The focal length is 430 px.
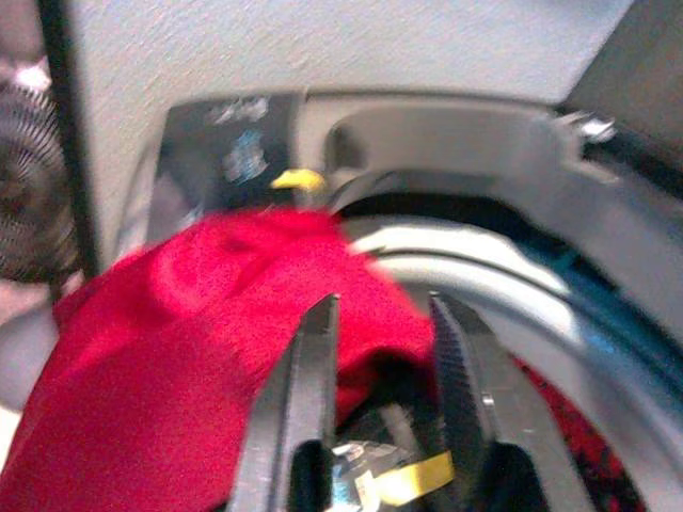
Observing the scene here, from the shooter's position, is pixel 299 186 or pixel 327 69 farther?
pixel 327 69

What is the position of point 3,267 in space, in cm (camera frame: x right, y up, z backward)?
(-49.8, -2.3, -63.4)

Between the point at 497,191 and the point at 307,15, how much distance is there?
0.27m

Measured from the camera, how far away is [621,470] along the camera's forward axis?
0.36 m

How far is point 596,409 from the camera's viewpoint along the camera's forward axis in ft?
1.27

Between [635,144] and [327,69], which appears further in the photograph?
[327,69]

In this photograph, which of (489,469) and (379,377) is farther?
(379,377)

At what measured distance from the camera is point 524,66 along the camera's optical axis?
0.55 meters

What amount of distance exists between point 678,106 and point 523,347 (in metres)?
0.25

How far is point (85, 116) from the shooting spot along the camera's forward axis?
44.3 cm

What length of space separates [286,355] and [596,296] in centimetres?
41.2

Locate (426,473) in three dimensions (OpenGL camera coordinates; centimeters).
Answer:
(1.8, -4.7, -9.1)

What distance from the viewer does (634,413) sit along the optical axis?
0.36m

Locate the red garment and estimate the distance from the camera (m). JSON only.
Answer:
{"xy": [203, 319], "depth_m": 0.113}

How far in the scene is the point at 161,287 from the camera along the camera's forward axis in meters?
0.15

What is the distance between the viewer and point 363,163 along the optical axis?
350 mm

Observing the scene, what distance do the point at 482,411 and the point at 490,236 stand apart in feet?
1.33

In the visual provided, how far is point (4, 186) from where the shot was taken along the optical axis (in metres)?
0.60
